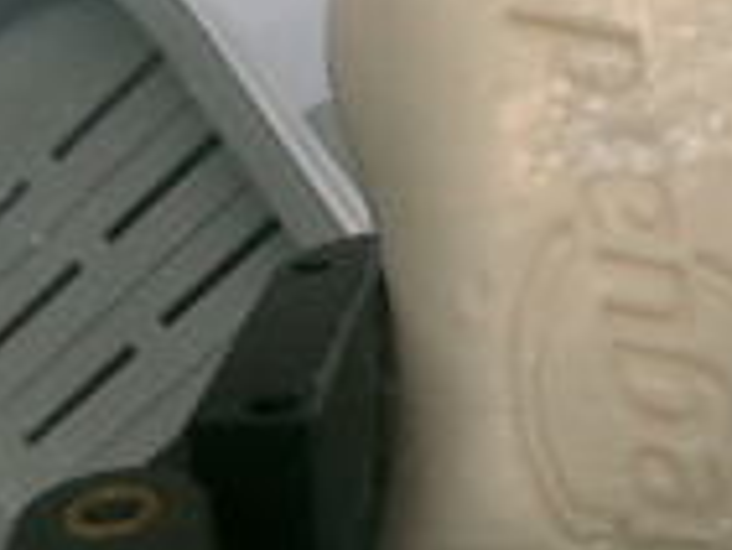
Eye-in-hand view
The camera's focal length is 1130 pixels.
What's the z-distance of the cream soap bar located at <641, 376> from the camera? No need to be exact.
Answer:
8 centimetres
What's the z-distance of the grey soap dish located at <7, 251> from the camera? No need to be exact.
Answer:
19 centimetres
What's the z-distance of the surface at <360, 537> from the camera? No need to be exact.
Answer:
8 centimetres
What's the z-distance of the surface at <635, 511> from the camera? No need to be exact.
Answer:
7 centimetres
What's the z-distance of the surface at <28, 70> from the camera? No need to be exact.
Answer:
19 centimetres
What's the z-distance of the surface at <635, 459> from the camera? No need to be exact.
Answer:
7 centimetres
